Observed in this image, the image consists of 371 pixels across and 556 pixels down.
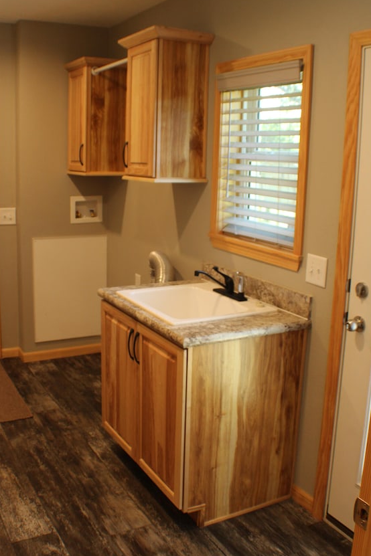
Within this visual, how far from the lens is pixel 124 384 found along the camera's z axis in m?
2.98

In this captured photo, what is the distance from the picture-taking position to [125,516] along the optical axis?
2712 millimetres

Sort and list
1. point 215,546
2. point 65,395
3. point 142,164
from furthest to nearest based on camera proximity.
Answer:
1. point 65,395
2. point 142,164
3. point 215,546

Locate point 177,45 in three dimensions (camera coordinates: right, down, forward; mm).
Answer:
(-45, -1236, 3165)

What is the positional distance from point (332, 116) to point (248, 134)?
2.06ft

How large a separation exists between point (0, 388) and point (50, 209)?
1384mm

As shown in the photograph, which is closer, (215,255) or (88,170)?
(215,255)

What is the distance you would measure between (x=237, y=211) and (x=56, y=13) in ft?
6.66

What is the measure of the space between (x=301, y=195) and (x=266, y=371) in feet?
2.61

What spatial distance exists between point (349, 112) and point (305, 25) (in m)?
0.50

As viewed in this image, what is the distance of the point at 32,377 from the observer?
435cm

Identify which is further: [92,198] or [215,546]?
[92,198]

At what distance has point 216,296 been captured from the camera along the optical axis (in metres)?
3.09

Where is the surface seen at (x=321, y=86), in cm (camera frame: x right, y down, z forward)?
(57, -81, 251)

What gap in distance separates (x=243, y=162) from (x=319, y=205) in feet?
2.24

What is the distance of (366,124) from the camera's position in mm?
2312

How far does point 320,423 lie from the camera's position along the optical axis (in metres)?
2.69

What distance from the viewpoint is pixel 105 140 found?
14.0 feet

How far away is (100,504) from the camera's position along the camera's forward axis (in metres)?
2.80

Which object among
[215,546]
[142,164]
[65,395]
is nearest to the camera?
[215,546]

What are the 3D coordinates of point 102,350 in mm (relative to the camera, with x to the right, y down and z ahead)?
(-440, 384, 3182)

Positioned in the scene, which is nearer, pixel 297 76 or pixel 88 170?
pixel 297 76

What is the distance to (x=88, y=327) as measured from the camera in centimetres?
489
